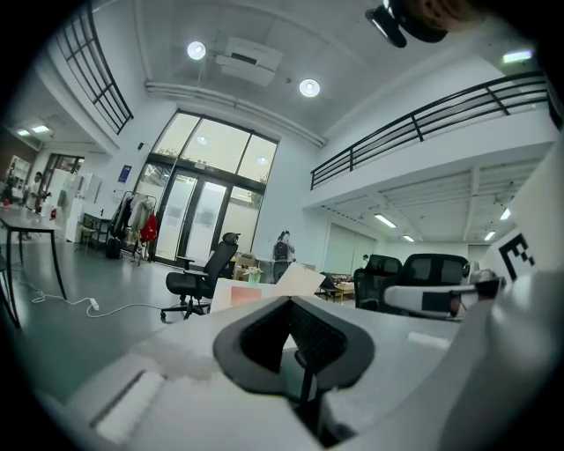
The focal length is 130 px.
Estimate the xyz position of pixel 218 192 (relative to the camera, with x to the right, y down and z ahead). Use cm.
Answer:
(-171.8, -94.9, 315.2)

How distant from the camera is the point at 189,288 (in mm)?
1021

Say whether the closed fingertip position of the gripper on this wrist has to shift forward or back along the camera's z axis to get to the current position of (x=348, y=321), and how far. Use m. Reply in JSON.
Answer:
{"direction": "back", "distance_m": 0.043}

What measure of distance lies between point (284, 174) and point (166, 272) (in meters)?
3.776

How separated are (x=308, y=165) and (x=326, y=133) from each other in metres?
1.160

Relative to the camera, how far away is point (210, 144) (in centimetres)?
300.7

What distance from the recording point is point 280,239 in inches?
104.58

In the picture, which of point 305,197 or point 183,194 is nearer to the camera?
point 183,194

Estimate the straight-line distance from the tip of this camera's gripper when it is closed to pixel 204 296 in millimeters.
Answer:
1483

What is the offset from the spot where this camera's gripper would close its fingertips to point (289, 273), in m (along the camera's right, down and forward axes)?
(0.015, 0.206, 0.642)

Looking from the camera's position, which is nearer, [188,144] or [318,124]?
[188,144]

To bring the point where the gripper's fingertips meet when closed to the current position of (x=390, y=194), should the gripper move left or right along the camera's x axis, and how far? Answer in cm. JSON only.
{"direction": "right", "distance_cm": 222.6}

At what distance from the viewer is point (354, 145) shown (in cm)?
248.5

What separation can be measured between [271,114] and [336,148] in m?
2.071

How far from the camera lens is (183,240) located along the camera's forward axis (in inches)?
107.95

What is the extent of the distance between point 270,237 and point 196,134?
3.605 metres

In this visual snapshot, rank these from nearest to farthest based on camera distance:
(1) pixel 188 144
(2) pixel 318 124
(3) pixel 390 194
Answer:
(3) pixel 390 194 < (1) pixel 188 144 < (2) pixel 318 124

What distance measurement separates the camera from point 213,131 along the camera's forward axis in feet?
9.990

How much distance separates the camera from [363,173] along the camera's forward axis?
2.071m

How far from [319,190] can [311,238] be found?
1395 millimetres

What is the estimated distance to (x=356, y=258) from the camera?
470.7 centimetres

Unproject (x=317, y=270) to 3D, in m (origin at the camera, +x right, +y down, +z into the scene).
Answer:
(0.971, 1.267, 3.867)

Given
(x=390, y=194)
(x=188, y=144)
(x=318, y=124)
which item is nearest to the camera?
(x=390, y=194)

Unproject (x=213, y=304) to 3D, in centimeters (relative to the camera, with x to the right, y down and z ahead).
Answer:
(-31.6, 33.1, 49.7)

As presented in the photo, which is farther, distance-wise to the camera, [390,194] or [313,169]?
[313,169]

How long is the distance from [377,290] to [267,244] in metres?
2.737

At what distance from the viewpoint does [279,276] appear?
2.375 m
